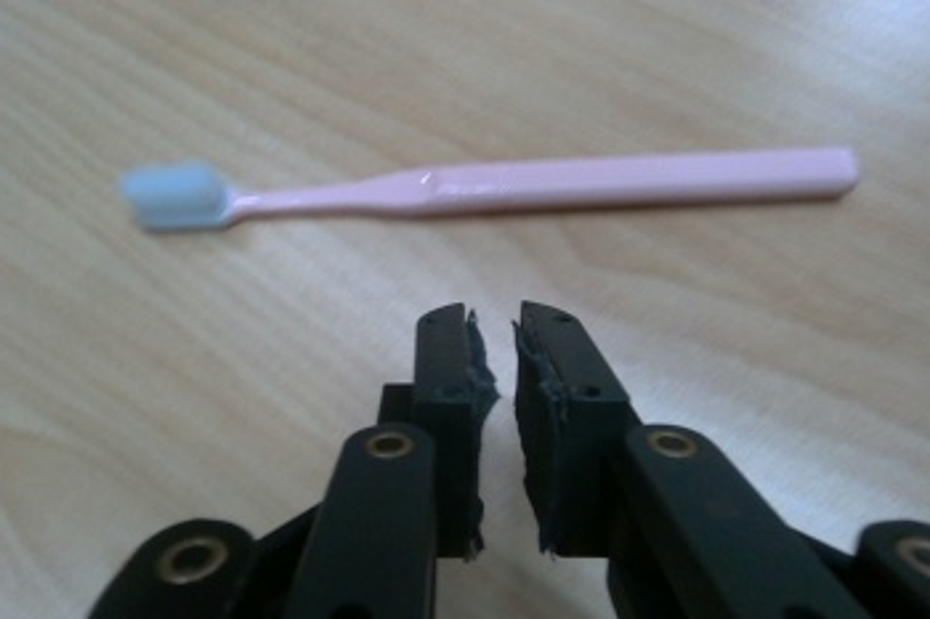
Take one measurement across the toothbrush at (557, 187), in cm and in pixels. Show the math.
Physical size ≈ 18.6 cm
Edge pixels: (126, 198), (854, 181)
Apparent size = √((854 - 126)² + (198 - 181)²) = 728 px
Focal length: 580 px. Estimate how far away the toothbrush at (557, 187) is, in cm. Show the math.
Distance from the camera = focal length × physical size / apparent size = 580 × 18.6 / 728 = 14.8 cm
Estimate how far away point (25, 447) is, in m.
0.14
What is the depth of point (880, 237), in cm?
13.8
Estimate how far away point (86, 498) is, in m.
0.14
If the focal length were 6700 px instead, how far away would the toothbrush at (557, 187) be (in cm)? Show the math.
Distance from the camera = focal length × physical size / apparent size = 6700 × 18.6 / 728 = 171.2 cm
